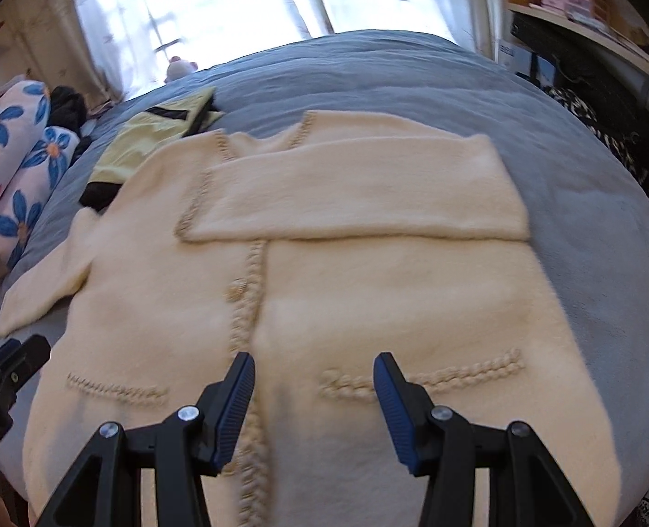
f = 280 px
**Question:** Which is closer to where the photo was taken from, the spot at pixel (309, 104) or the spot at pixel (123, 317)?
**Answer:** spot at pixel (123, 317)

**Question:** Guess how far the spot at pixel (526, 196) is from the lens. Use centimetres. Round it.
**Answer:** 27

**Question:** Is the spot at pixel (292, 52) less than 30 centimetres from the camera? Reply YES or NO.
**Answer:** NO

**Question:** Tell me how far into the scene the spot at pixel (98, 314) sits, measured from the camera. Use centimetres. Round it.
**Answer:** 24

